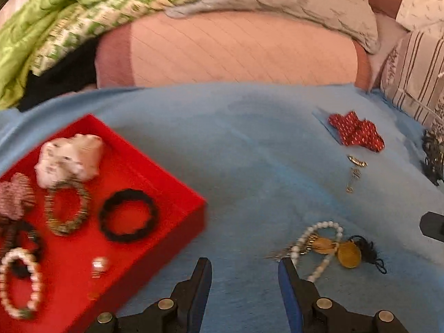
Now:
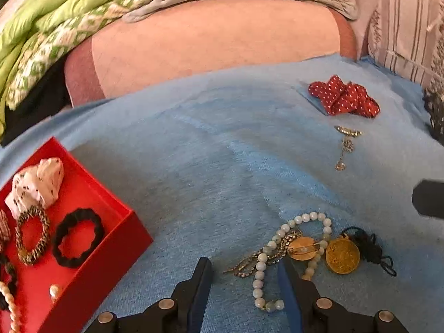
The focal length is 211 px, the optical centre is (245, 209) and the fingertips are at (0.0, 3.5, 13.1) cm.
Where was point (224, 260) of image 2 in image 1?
[266, 249]
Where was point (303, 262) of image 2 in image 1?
[322, 255]
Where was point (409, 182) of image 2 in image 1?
[402, 208]
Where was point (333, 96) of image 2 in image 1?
[349, 129]
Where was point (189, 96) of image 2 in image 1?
[226, 104]
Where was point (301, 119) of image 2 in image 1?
[320, 145]
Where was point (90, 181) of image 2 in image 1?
[138, 164]
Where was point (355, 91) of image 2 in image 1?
[367, 128]
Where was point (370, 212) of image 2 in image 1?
[371, 227]
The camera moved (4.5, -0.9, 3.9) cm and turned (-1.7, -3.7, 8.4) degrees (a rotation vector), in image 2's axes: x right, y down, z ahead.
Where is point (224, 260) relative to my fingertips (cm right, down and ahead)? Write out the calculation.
Match in image 1: (266, 249)
Lens distortion: small
Corrected for the turn = (266, 249) rotated by (1.7, 3.7, -8.4) degrees = (285, 238)
Shift in x = 285 - 224 = 61 px
Pixels from centre = 285 - 245 = 40 px
Depth = (focal length * move right - pixels from centre * move ahead) / shift = (211 * 4.5 - 40 * 3.9) / 61 = (949.5 - 156) / 61 = 793.5 / 61 = 13.0 cm
Right of the camera ~ -1.3 cm
Down from the camera ~ 3.3 cm
Offset = (right, down, depth) - fingertips = (-1.3, 3.3, 13.0) - (0.0, 3.5, 13.1) = (-1.3, -0.2, -0.1) cm
If I closed now, would that point be between the fingertips? yes
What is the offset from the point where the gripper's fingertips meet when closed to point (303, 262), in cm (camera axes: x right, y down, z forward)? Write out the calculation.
Match in image 1: (322, 255)
Lens distortion: too large to triangulate
Depth ~ 12.6 cm
Right of the camera ~ 3.6 cm
Down from the camera ~ 3.3 cm
Offset = (right, down, depth) - fingertips = (3.6, 3.3, 12.6) - (0.0, 3.5, 13.1) = (3.6, -0.2, -0.5) cm
If I closed now, would that point be between the fingertips? maybe
